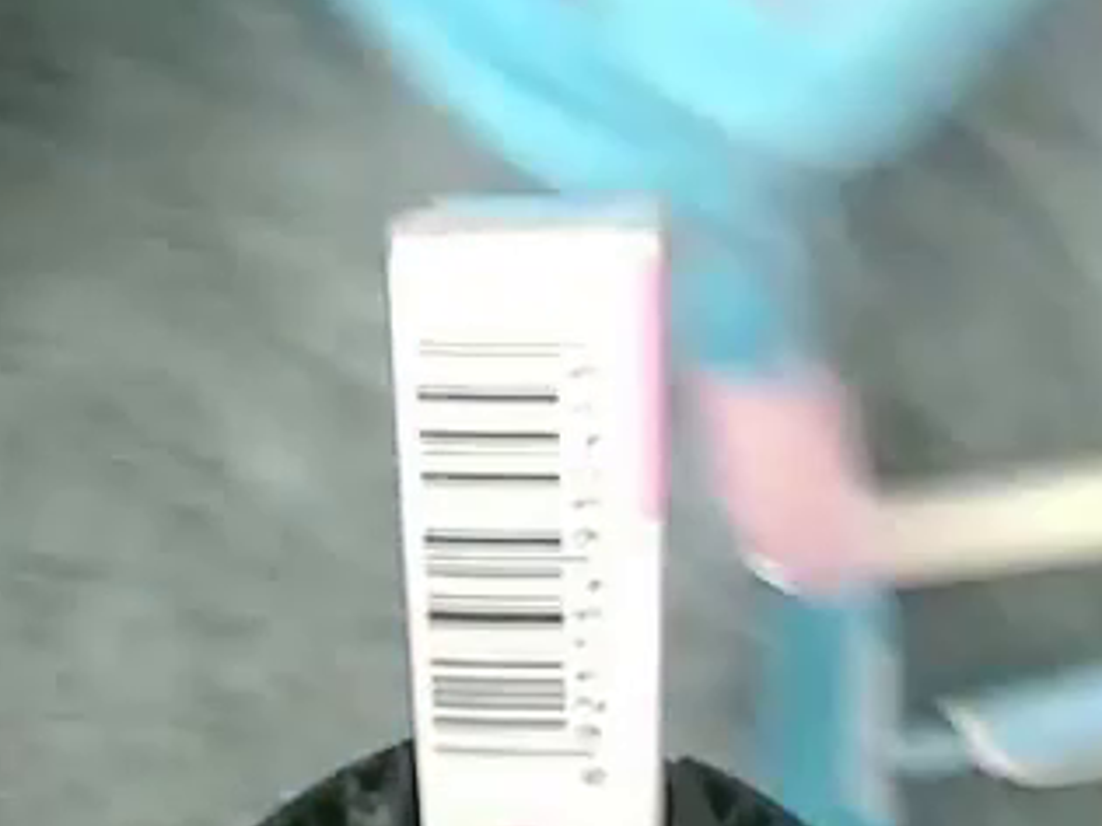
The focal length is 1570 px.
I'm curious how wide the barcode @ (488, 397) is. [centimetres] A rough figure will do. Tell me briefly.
The width across the barcode @ (488, 397) works out to 1 cm.
